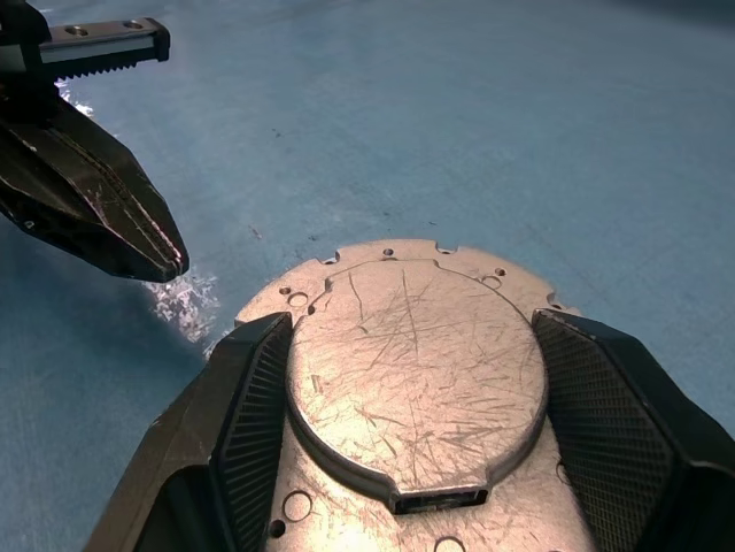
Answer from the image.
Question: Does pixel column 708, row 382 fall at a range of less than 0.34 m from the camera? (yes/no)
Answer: yes

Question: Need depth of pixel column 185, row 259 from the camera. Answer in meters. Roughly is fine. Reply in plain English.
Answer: The camera is 0.13 m from pixel column 185, row 259.

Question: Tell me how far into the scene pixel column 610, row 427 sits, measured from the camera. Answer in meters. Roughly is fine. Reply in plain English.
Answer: Roughly 0.07 m.

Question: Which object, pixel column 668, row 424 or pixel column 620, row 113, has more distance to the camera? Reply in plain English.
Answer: Pixel column 620, row 113 sits farther back.

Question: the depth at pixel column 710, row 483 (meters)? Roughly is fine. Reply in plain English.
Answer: 0.06 m, roughly.

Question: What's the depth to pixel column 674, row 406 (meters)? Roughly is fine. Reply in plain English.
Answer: I'd estimate 0.07 m.

